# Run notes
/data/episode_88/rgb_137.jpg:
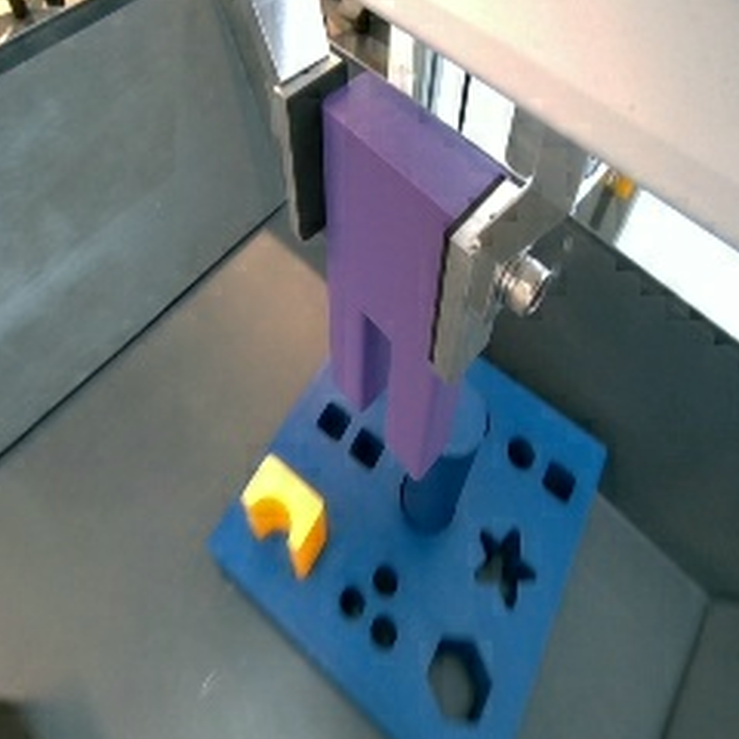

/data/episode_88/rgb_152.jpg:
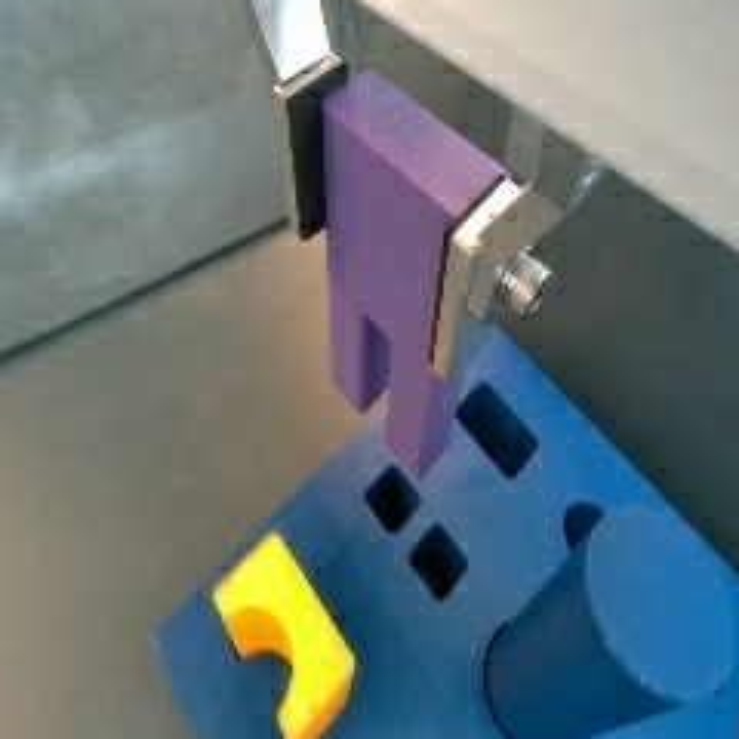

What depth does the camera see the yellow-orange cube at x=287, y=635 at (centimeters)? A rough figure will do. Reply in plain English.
17 cm, roughly.
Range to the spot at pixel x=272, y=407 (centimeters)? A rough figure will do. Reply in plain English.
Approximately 32 cm.
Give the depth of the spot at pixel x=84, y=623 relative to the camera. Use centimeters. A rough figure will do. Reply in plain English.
Roughly 26 cm from the viewpoint.
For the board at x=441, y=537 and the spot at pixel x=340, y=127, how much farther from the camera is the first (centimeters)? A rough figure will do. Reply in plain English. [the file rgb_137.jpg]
Close to 23 cm.
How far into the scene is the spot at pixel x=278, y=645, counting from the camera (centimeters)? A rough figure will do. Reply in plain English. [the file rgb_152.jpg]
Somewhere near 20 cm.
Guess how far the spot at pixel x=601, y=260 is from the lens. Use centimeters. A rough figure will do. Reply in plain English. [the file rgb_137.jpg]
36 cm or so.
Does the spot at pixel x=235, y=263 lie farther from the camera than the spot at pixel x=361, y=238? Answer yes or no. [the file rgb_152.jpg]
Yes.
